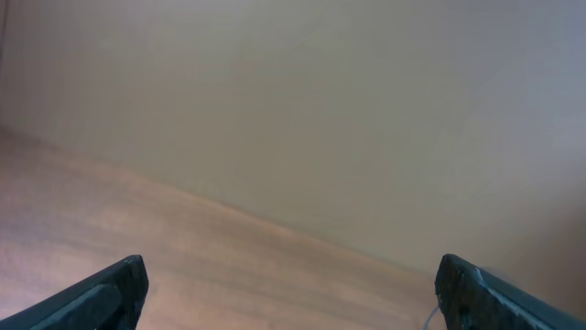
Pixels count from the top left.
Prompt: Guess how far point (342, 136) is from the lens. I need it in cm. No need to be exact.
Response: 64cm

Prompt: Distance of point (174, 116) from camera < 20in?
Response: No

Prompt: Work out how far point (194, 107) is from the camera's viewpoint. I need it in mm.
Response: 610mm

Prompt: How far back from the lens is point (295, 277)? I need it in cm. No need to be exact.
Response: 54cm

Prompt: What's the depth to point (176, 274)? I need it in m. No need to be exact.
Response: 0.44m

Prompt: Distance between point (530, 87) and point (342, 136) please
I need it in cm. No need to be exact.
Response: 40cm

